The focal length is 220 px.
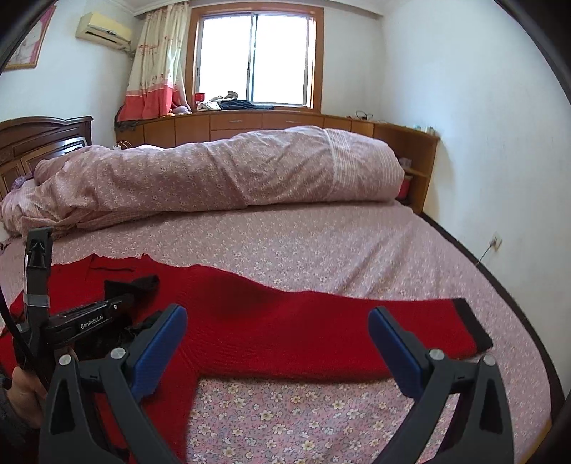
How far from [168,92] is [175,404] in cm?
255.2

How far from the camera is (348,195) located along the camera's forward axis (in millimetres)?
568

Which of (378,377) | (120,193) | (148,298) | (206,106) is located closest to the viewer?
(378,377)

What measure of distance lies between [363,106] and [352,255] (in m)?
2.541

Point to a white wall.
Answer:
(482, 143)

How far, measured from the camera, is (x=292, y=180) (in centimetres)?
52.2

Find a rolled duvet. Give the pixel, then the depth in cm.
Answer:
[232,171], 48.4 cm

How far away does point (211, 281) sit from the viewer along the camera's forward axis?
277 mm

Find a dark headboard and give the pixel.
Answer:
(43,139)

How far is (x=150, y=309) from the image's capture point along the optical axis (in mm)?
252

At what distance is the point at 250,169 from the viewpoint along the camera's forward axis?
49.7 centimetres

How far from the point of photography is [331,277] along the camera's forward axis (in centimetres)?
33.1

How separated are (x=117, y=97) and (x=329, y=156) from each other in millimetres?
2551

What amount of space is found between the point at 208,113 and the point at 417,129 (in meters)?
1.895

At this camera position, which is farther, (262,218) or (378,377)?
(262,218)

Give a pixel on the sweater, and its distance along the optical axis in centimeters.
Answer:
(286, 321), 24.5 centimeters

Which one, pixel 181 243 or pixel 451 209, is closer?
pixel 181 243

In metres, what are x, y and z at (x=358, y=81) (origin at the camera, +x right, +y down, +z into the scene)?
(0.984, -1.924, 1.920)

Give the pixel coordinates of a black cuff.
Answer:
(475, 325)

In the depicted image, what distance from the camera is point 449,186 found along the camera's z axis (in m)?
1.248

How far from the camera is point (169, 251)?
388 mm

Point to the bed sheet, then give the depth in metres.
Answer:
[321,243], 0.418 metres

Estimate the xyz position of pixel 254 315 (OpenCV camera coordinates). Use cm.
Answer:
(-2.5, 8.6, 25.5)
